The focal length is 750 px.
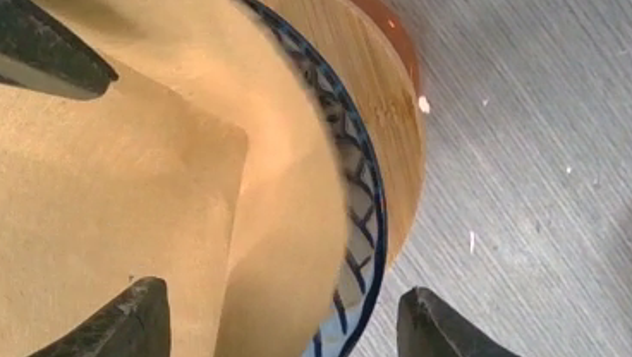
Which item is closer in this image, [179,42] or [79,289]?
[179,42]

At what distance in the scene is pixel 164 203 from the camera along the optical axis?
16.5cm

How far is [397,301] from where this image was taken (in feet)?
1.131

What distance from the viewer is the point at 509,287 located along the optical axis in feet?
1.089

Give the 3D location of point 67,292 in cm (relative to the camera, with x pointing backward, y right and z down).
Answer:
(-15.8, -5.4, 2.5)

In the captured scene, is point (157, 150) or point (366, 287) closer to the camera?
point (366, 287)

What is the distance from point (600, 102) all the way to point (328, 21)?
0.169 metres

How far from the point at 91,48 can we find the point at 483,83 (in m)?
0.219

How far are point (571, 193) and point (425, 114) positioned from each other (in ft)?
0.230

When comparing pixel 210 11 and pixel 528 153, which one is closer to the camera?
pixel 210 11

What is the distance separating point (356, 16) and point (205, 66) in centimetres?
5.6

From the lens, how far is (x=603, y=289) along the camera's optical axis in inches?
12.73

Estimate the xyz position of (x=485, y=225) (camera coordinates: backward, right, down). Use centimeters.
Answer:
(-32.8, 7.4, 2.1)

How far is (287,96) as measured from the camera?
0.417 feet

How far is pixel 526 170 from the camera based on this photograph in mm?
318

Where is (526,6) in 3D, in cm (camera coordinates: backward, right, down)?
(-30.2, 8.4, -6.9)

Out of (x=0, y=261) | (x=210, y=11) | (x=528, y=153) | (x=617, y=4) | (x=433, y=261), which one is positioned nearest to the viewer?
(x=210, y=11)

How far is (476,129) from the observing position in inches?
12.53

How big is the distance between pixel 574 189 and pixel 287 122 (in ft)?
0.717

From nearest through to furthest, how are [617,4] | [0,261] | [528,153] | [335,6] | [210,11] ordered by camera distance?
[210,11], [0,261], [335,6], [617,4], [528,153]

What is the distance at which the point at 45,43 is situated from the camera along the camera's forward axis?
0.362 feet

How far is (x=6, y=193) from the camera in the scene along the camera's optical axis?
0.496ft

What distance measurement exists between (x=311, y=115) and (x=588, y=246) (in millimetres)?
231
